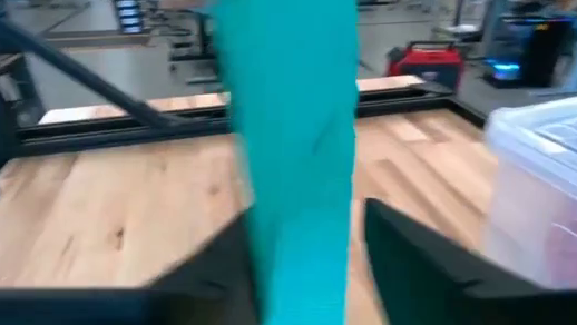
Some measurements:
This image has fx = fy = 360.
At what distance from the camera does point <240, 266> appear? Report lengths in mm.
65 mm.
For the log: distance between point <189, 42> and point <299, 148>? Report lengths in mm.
3596 mm.
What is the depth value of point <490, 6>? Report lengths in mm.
3250 mm.
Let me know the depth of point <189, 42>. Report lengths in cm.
335.7 cm.
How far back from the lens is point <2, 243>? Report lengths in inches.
14.6 in.
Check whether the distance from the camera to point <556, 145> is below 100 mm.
No.
